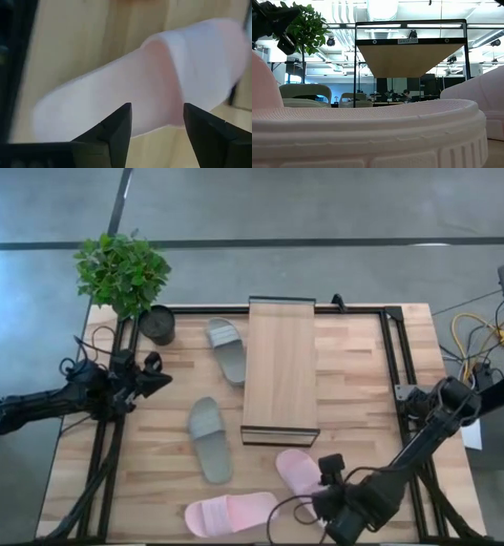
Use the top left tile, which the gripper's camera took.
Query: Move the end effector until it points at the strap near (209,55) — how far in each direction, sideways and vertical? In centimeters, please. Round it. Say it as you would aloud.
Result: right: six centimetres / up: two centimetres
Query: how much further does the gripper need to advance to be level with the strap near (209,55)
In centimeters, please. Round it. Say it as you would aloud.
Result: eight centimetres
